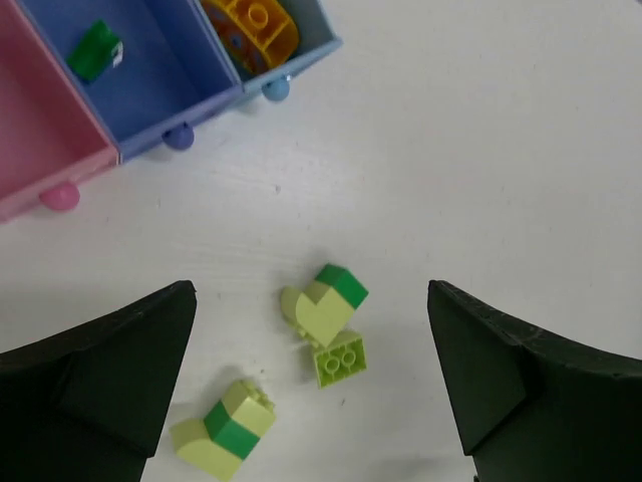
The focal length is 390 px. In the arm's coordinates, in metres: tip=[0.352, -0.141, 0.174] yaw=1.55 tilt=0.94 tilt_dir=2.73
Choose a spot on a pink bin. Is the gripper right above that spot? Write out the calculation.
Pink bin: pixel (40, 132)
Spot straight below the gripper: (216, 259)
Offset right in the image ~ -0.105 m
Offset up in the image ~ 0.082 m
Image right, in the arm's axes = (cos(yaw), sin(yaw)) = (cos(1.55), sin(1.55)) = (0.021, 1.000)
Image up, in the arm's axes = (-sin(yaw), cos(yaw)) = (-1.000, 0.021)
Move = offset right * image right + offset up * image up = -0.105 * (0.021, 1.000) + 0.082 * (-1.000, 0.021) = (-0.084, -0.103) m
Target = tip + move = (0.352, -0.141) + (-0.084, -0.103) = (0.268, -0.244) m
Distance to move = sqrt((-0.084)**2 + (-0.103)**2) = 0.133 m
Lined up (within 0.02 m)? 0.133 >= 0.02, so no
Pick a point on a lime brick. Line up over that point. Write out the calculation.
Lime brick: pixel (340, 357)
Spot straight below the gripper: (216, 259)
Offset right in the image ~ 0.097 m
Offset up in the image ~ -0.085 m
Image right, in the arm's axes = (cos(yaw), sin(yaw)) = (cos(1.55), sin(1.55)) = (0.021, 1.000)
Image up, in the arm's axes = (-sin(yaw), cos(yaw)) = (-1.000, 0.021)
Move = offset right * image right + offset up * image up = 0.097 * (0.021, 1.000) + (-0.085) * (-1.000, 0.021) = (0.087, 0.095) m
Target = tip + move = (0.352, -0.141) + (0.087, 0.095) = (0.439, -0.046) m
Distance to move = sqrt(0.087**2 + 0.095**2) = 0.129 m
Lined up before moving (within 0.02 m)? 0.129 >= 0.02, so no
